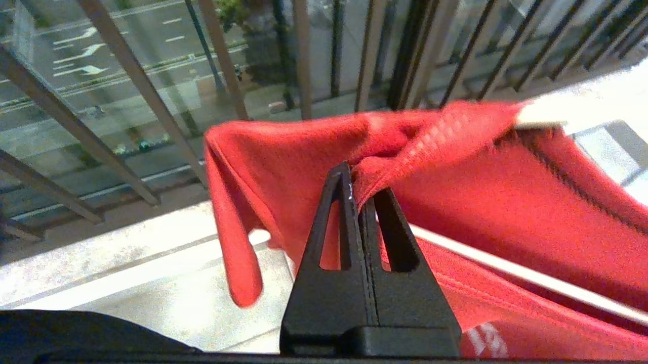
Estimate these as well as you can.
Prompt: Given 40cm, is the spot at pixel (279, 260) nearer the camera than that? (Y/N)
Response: N

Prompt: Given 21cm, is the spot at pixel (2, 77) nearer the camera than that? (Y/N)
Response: N

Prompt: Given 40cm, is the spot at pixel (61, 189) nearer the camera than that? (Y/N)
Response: N

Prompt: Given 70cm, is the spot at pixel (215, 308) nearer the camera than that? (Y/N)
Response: N

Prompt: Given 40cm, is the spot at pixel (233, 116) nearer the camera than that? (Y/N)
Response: N

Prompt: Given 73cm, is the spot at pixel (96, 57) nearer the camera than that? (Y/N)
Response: Y

